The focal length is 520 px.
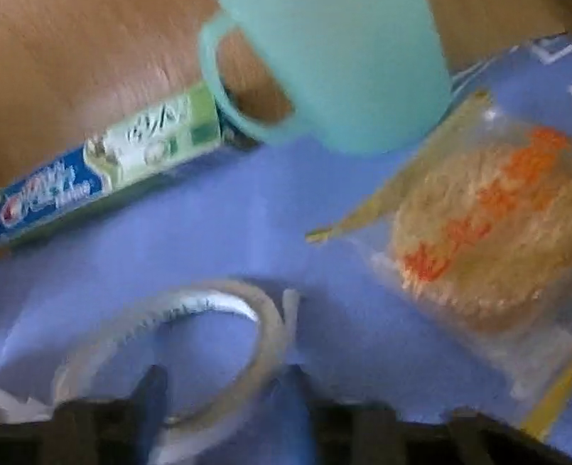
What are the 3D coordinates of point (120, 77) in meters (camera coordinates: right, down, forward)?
(-0.109, -0.105, 0.331)

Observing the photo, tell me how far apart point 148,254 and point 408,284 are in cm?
15.7

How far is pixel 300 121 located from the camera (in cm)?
25.7

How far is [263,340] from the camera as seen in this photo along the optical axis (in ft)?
0.575

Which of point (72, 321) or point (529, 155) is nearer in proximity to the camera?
point (529, 155)

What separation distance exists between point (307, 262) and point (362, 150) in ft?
0.209

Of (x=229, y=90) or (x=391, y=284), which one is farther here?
(x=229, y=90)

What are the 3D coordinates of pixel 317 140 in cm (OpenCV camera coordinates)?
(1.6, -4.5, 25.8)

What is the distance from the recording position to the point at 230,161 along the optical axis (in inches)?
11.28

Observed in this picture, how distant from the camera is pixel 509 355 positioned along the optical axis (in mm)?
146

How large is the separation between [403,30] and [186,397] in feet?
0.576

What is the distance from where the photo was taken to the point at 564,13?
232 millimetres

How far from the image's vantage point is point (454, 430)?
0.086 meters

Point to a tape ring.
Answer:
(194, 351)

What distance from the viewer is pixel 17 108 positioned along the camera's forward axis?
34.8 centimetres

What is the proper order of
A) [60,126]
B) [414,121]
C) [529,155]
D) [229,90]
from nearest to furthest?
1. [529,155]
2. [414,121]
3. [229,90]
4. [60,126]

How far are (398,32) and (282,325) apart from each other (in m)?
0.131

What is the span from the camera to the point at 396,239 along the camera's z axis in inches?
6.53
